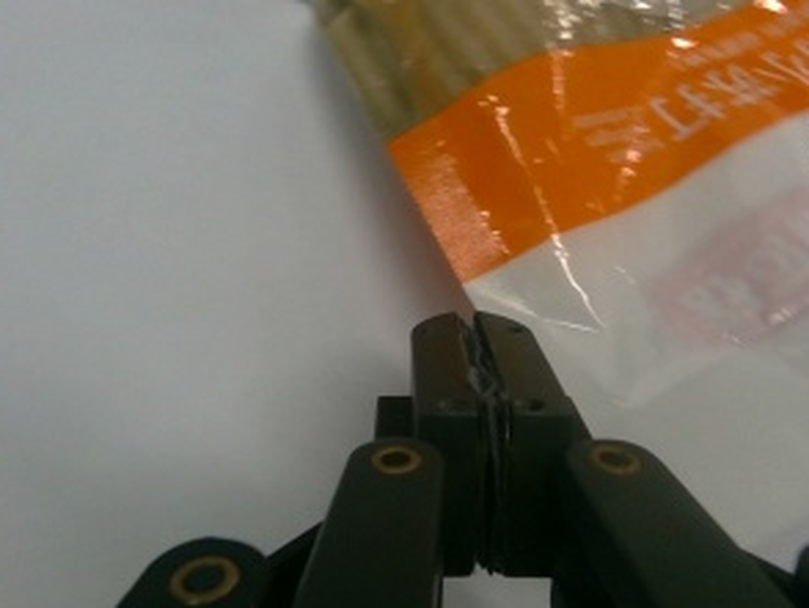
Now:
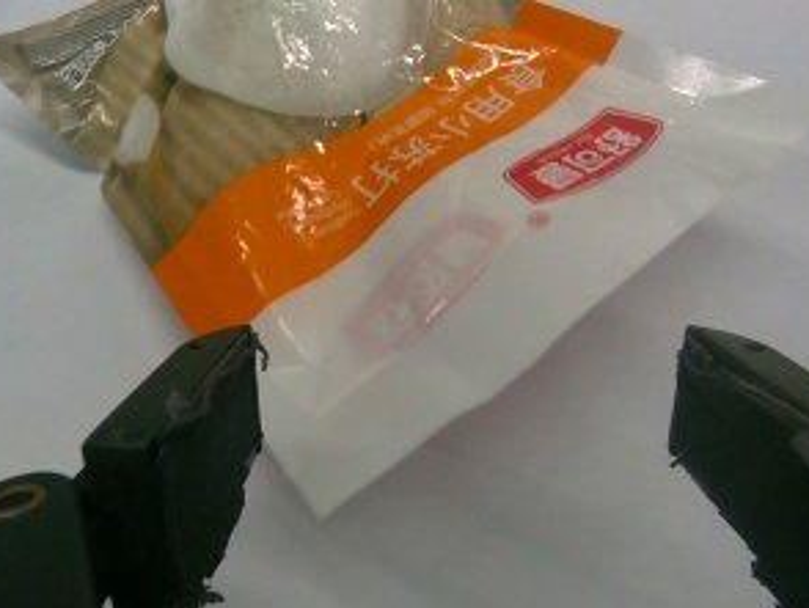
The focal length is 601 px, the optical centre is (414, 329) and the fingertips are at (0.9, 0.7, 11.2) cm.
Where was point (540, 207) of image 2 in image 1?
out of view
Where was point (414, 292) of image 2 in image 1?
[756, 273]
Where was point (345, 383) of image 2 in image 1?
[660, 369]
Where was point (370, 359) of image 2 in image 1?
[690, 344]
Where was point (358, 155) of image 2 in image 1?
[658, 71]
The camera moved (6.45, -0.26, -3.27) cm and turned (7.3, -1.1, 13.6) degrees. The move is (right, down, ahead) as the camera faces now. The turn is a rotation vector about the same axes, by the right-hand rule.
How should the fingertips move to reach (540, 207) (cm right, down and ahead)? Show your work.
In image 1: out of view, so can't triangulate
Depth by eye ≈ 15.4 cm
Right of the camera = (x - centre x) × depth / focal length = (540 - 414) × 15.4 / 601 = 3.2 cm
Down from the camera = (y - centre y) × depth / focal length = (207 - 329) × 15.4 / 601 = -3.1 cm
Offset = (right, down, depth) - fingertips = (3.2, -3.1, 15.4) - (0.9, 0.7, 11.2) = (2.3, -3.8, 4.2) cm
Between the fingers? no
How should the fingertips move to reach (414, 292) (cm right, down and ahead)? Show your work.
In image 1: (756, 273)
Lens distortion: small
With the camera's turn undone = (756, 273) rotated by (-7.3, 1.1, -13.6) degrees = (753, 269)
Shift in x = 753 - 414 = 339 px
Pixels from centre = 753 - 414 = 339 px
Depth = (focal length × move right - pixels from centre × move ahead) / shift = (601 × 6.45 - 339 × (-3.27)) / 339 = (3876.45 - (-1108.53)) / 339 = 4984.98 / 339 = 14.7 cm
Right of the camera = (x - centre x) × depth / focal length = (414 - 414) × 14.7 / 601 = 0.0 cm
Down from the camera = (y - centre y) × depth / focal length = (292 - 329) × 14.7 / 601 = -0.9 cm
Offset = (right, down, depth) - fingertips = (0.0, -0.9, 14.7) - (0.9, 0.7, 11.2) = (-0.9, -1.6, 3.5) cm
Between the fingers? no
